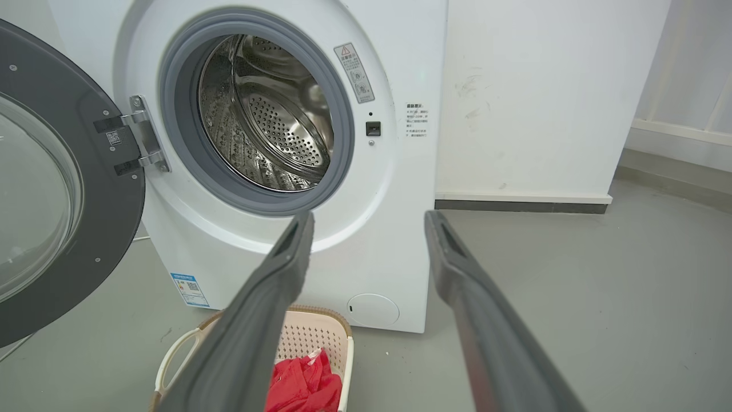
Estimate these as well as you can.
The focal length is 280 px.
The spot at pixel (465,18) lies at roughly 0.812 m from the camera.
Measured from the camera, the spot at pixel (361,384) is 0.572 m away.
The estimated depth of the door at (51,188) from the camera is 0.396 m.
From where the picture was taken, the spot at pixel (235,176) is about 0.602 m away.
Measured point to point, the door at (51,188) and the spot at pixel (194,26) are 0.317 m apart.
